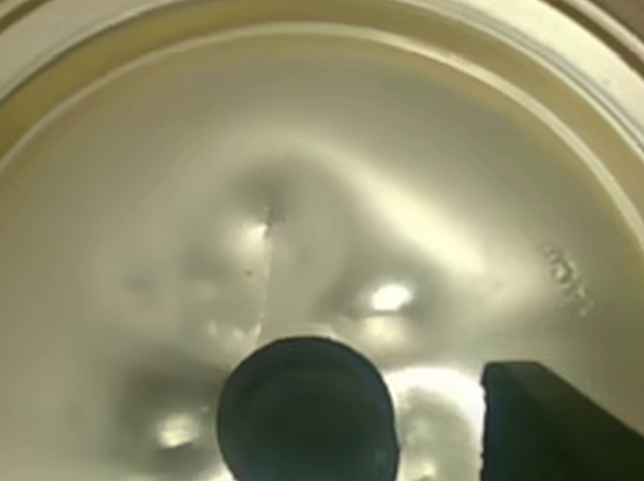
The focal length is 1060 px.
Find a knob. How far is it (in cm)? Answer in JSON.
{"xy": [308, 438], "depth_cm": 14.3}
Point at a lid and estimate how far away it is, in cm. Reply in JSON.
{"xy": [93, 270], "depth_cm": 17.2}
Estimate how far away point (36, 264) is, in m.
0.172
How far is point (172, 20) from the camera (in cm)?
17.4
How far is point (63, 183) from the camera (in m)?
0.173
